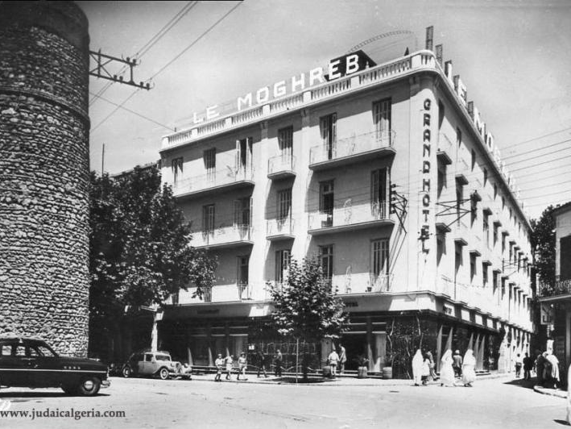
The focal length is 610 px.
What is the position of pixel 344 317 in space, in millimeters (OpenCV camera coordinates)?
(2473, 4319, 25862)

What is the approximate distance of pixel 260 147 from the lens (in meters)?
30.1

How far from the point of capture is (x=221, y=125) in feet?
91.0

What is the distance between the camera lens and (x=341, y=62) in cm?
2838

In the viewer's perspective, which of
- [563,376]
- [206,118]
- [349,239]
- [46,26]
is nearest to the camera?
[46,26]

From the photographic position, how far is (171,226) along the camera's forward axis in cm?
2097

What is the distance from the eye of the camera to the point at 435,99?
26939 mm

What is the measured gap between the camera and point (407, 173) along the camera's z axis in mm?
26789

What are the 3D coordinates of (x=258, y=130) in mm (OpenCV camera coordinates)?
(-1288, -4076, 29741)

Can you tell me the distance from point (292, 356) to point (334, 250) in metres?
5.52

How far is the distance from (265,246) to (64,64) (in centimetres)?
2241

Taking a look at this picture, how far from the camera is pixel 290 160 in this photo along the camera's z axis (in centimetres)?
3010

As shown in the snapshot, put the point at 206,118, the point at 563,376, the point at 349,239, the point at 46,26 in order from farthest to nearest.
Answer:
1. the point at 349,239
2. the point at 563,376
3. the point at 206,118
4. the point at 46,26

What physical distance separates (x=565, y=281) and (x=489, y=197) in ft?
43.9

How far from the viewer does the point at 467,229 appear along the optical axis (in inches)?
1239

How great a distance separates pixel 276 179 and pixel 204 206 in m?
4.12

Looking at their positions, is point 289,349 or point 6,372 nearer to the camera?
point 6,372

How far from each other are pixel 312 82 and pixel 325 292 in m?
9.99

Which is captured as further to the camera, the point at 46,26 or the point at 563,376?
the point at 563,376

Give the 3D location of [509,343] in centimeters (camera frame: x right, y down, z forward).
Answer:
(1476, 847, 4061)

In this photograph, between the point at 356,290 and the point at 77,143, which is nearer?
the point at 77,143

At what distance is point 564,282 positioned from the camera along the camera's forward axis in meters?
23.4

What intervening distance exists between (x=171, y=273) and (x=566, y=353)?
1549cm
